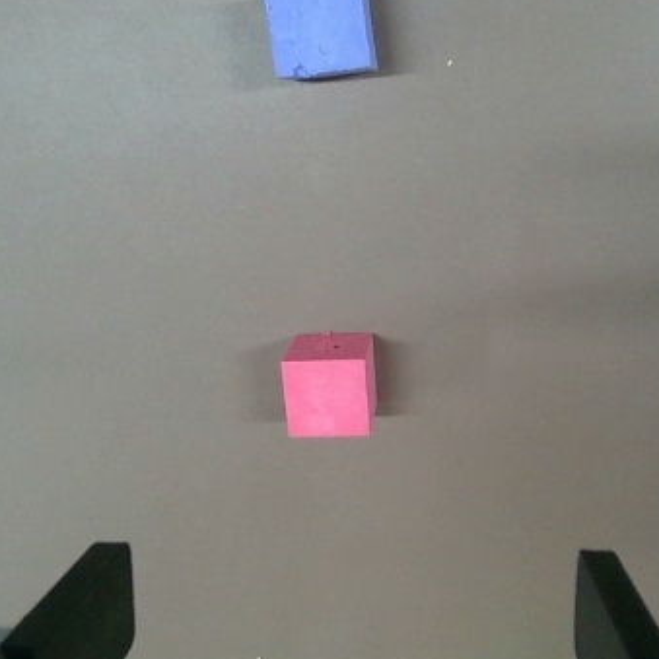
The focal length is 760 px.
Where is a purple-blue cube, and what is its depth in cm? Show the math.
Position in the image: (319, 22)
Edge pixels: (268, 34), (372, 18)
Apparent size = √((372 − 268)² + (34 − 18)²) = 105 px
True size ≈ 6.5 cm
Distance = focal length × true size ÷ apparent size = 760 × 6.5 ÷ 105 = 47.0 cm
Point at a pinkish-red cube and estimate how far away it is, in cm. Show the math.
Position in the image: (331, 389)
Edge pixels: (328, 333), (328, 438)
Apparent size = 438 − 333 = 105 px
True size ≈ 8.0 cm
Distance = focal length × true size ÷ apparent size = 760 × 8.0 ÷ 105 = 57.9 cm
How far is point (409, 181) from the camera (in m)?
0.55
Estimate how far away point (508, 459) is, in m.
0.61
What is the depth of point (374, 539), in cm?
63.3
